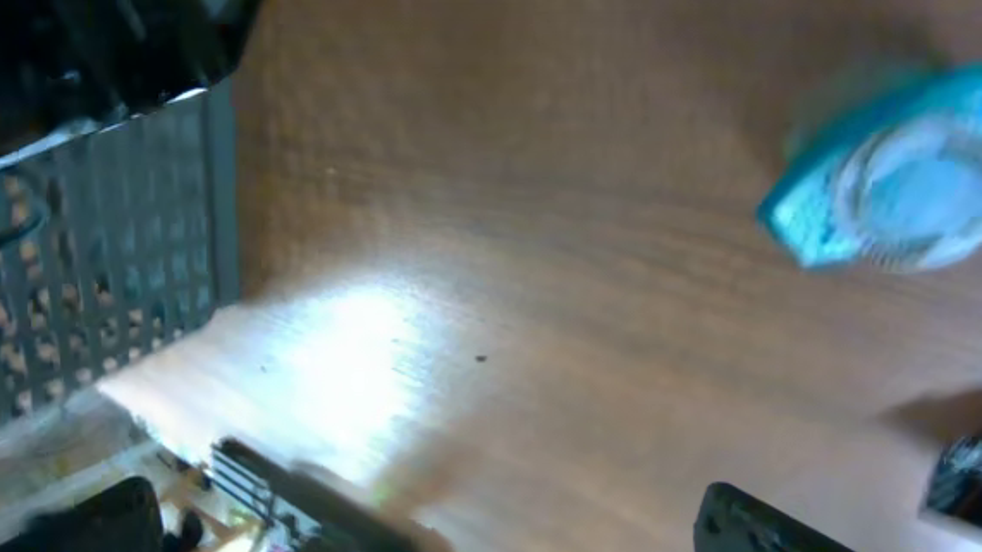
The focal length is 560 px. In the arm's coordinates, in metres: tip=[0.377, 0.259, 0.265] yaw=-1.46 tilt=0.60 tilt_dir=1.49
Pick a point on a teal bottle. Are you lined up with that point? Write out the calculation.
Teal bottle: pixel (881, 177)
Where the gripper would land if it went straight down: (701, 241)
Error right in the picture ≈ 0.058 m
Error up in the picture ≈ 0.052 m
Picture right, in the arm's axes = (cos(yaw), sin(yaw)) = (cos(-1.46), sin(-1.46)) = (0.111, -0.994)
Picture up, in the arm's axes = (-sin(yaw), cos(yaw)) = (0.994, 0.111)
Move = error right · picture right + error up · picture up = 0.058 · (0.111, -0.994) + 0.052 · (0.994, 0.111) = (0.058, -0.052) m
New position = tip + move = (0.377, 0.259) + (0.058, -0.052) = (0.435, 0.207) m
Distance to move = √(0.058² + (-0.052)²) = 0.078 m
Lined up (within 0.02 m)? 0.078 ≥ 0.02, so no
